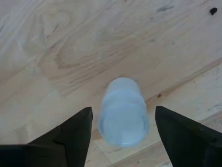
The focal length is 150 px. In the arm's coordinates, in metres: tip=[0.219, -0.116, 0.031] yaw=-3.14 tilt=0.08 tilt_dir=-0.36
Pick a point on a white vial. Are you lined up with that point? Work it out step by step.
White vial: at (122, 111)
Where the gripper would land: (124, 111)
Gap right in the picture ≈ -0.001 m
Gap up in the picture ≈ 0.007 m
Picture right, in the arm's axes = (cos(yaw), sin(yaw)) = (cos(-3.14), sin(-3.14)) = (-1.000, -0.002)
Picture up, in the arm's axes = (-sin(yaw), cos(yaw)) = (0.002, -1.000)
Move = gap right × picture right + gap up × picture up = -0.001 × (-1.000, -0.002) + 0.007 × (0.002, -1.000) = (0.001, -0.007) m
Goal = tip + move = (0.219, -0.116) + (0.001, -0.007) = (0.220, -0.123) m
Length of the move = √(0.001² + (-0.007)²) = 0.007 m
Lined up (within 0.02 m)? 0.007 < 0.02, so yes
